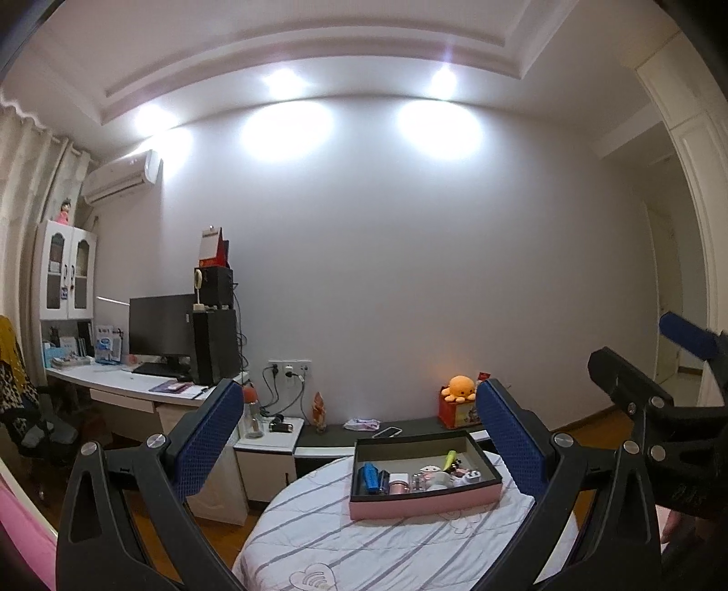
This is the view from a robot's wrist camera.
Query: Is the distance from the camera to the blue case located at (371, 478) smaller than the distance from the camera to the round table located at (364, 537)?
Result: no
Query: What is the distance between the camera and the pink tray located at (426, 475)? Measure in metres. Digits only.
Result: 0.48
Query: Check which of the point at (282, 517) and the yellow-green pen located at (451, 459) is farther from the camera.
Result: yellow-green pen located at (451, 459)
